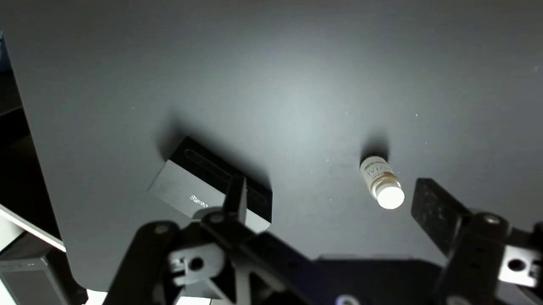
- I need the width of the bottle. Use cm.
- ~4.7 cm
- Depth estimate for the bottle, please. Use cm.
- ~49.3 cm
